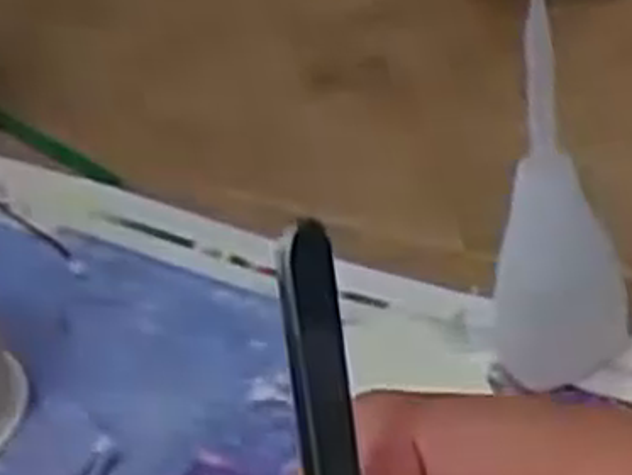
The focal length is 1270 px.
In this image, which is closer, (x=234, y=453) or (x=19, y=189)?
(x=234, y=453)

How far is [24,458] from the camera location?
0.34 m

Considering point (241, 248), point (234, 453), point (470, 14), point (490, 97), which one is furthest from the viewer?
point (470, 14)

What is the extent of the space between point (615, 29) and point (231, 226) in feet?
0.52

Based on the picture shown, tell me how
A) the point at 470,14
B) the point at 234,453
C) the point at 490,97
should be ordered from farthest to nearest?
the point at 470,14
the point at 490,97
the point at 234,453

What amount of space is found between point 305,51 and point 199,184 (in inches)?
2.94

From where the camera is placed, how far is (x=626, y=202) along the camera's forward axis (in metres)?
0.37

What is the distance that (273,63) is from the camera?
456 mm

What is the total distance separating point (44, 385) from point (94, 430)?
23 mm

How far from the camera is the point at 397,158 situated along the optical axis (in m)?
0.41

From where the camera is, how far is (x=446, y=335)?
34.8cm

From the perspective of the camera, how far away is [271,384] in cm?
34.4

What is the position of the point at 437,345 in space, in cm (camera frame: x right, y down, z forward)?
(3.3, 2.9, 34.7)

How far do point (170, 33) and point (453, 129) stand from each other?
0.436 feet

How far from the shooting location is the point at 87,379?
0.36 meters

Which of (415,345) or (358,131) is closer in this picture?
(415,345)

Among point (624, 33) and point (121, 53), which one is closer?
point (624, 33)

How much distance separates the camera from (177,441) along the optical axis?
333mm

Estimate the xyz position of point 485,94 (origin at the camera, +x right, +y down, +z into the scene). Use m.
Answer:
(0.058, -0.049, 0.433)

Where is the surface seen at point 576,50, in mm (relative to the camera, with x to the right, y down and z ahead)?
(91, -65, 435)

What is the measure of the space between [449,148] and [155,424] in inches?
5.35

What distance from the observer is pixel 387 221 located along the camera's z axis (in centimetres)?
38.3

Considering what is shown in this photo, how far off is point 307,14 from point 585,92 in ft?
0.40
